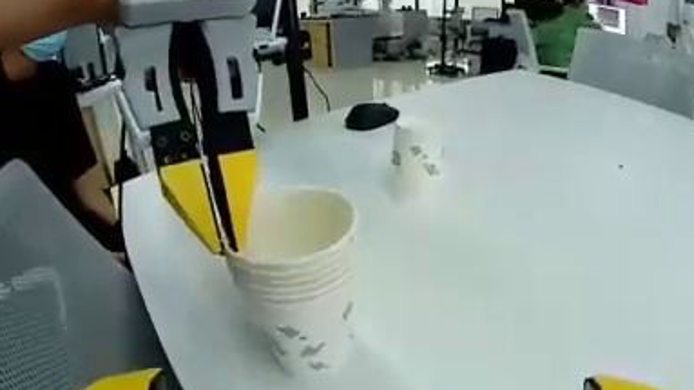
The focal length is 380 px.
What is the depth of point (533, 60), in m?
2.04
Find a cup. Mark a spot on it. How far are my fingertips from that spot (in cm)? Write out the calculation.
Where the fingertips would meet: pixel (405, 352), depth ≈ 12.8 cm
Cup: pixel (292, 265), depth ≈ 16.9 cm
Ahead = object depth - fingertip depth = 16.9 - 12.8 = 4.1 cm
Right of the fingertips ≈ -4.8 cm
Down from the fingertips ≈ -2.4 cm
Distance = √(ahead² + right² + down²) = √(4.1² + (-4.8)² + (-2.4)²) = 6.8 cm
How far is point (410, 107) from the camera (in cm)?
74.7
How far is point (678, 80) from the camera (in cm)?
78.1
